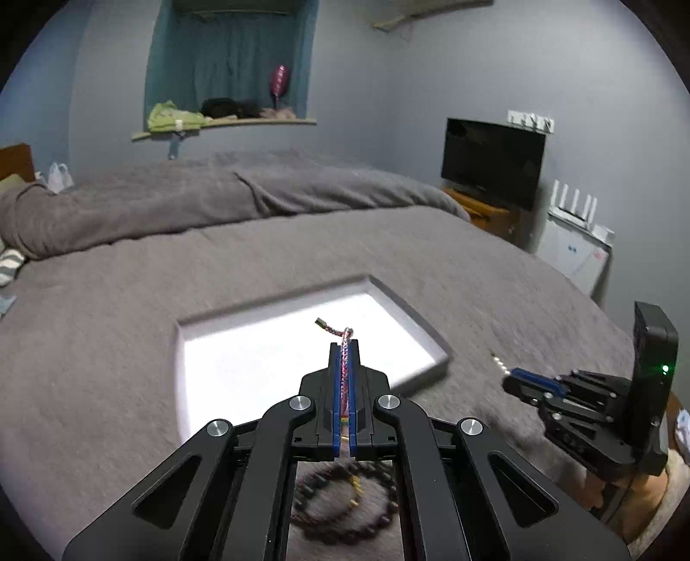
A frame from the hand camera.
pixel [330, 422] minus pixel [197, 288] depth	-34.2 cm.
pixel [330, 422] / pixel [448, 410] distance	22.1 cm.
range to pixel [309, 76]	179.3 cm.
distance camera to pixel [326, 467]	19.2 cm.
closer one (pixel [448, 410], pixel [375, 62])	Pixel [448, 410].
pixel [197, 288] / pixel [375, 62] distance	272.7 cm.
